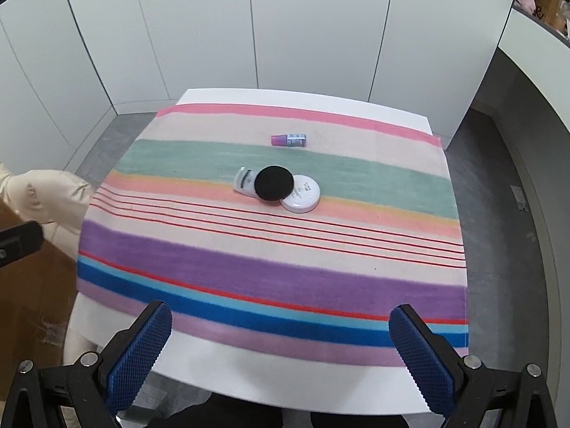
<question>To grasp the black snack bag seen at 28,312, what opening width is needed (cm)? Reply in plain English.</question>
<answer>I don't see the black snack bag anywhere in the frame.</answer>
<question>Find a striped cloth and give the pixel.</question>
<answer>277,259</answer>
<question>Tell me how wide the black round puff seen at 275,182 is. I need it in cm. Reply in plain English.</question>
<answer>Measured across, the black round puff seen at 275,182 comes to 5.4 centimeters.</answer>
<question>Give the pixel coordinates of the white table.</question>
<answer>277,382</answer>
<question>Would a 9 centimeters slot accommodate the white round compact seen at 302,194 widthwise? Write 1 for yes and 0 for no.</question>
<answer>1</answer>
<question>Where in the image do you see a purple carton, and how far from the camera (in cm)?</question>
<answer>No purple carton in view, so I can't say.</answer>
